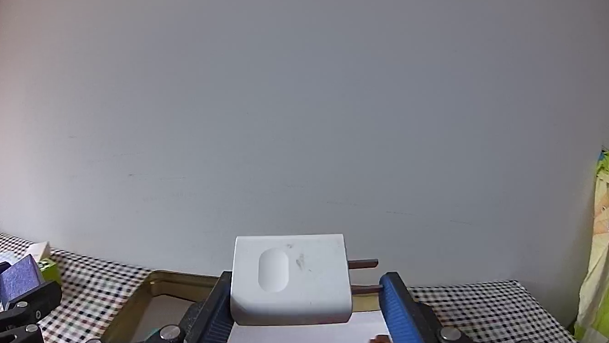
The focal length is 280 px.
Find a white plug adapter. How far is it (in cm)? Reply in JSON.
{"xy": [289, 278], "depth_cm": 10.4}
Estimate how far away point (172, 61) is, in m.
0.281
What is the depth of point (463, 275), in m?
0.389
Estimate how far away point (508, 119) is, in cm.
32.1
